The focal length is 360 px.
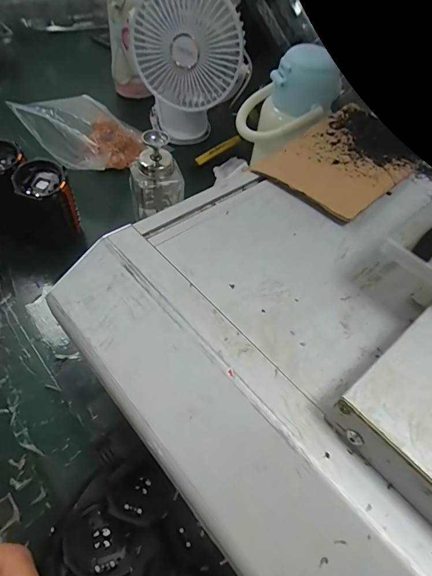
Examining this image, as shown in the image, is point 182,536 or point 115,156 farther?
point 115,156

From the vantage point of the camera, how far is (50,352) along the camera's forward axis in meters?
0.342

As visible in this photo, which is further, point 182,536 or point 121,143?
point 121,143

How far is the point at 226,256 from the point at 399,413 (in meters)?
0.130

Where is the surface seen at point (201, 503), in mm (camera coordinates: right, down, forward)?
(-7, 105, 175)

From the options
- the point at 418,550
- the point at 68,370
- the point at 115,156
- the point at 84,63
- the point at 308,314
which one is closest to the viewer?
the point at 418,550

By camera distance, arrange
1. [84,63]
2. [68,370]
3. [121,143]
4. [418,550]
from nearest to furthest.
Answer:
[418,550]
[68,370]
[121,143]
[84,63]

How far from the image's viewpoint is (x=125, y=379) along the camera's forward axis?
0.666 feet

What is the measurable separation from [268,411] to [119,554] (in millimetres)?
160

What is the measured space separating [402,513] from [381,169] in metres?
0.252

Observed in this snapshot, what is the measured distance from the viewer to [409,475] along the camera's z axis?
14.9 centimetres

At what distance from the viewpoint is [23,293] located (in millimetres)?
378

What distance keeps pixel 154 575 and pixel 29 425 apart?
0.149m

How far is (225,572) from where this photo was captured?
0.248 m

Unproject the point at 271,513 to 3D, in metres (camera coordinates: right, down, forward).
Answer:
(0.025, 0.101, 0.163)

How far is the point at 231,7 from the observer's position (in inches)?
17.69

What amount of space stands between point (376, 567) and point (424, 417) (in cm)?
6.3

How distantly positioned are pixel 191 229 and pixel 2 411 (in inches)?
8.80

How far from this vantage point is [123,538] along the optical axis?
24.5 centimetres

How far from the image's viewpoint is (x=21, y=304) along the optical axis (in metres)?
0.370

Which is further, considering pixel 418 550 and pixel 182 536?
pixel 182 536

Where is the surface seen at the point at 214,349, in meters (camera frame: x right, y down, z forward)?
(-0.001, 0.033, 0.194)

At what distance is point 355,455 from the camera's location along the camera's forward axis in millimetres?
167
